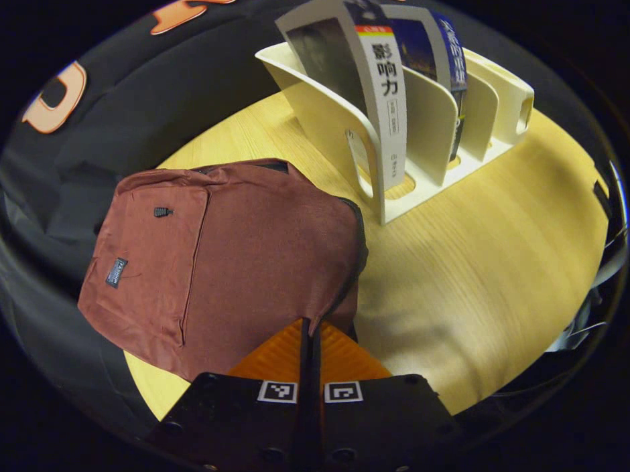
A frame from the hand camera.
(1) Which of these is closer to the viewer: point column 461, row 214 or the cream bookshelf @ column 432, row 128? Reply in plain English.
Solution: Checking point column 461, row 214 against the cream bookshelf @ column 432, row 128, the one with less depth is the cream bookshelf @ column 432, row 128.
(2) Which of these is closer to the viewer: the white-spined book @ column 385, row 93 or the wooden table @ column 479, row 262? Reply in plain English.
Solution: Checking the white-spined book @ column 385, row 93 against the wooden table @ column 479, row 262, the one with less depth is the white-spined book.
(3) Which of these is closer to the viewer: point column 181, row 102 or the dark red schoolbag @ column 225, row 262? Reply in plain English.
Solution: Checking point column 181, row 102 against the dark red schoolbag @ column 225, row 262, the one with less depth is the dark red schoolbag @ column 225, row 262.
